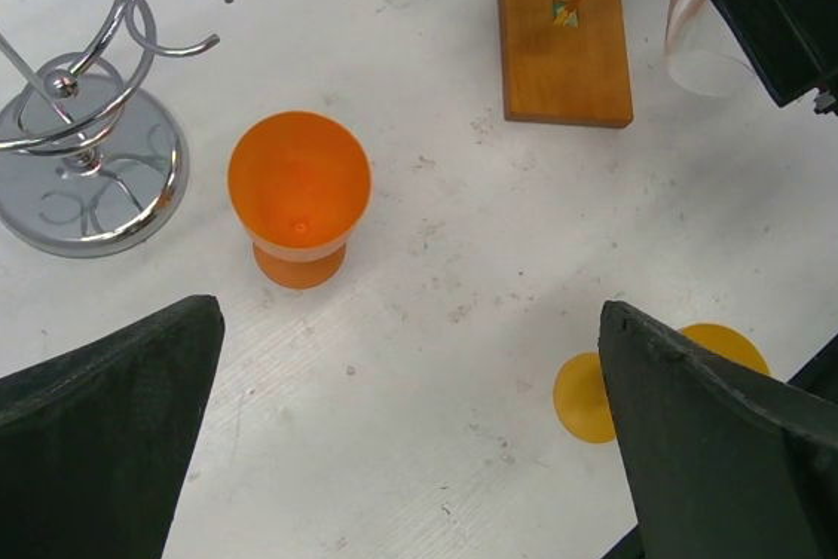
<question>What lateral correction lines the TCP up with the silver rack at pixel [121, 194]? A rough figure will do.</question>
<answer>left by 24 cm</answer>
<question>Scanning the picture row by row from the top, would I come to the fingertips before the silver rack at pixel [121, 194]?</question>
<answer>no</answer>
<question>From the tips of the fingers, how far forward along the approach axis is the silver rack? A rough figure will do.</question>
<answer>roughly 25 cm</answer>
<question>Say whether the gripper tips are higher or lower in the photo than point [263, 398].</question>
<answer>higher</answer>
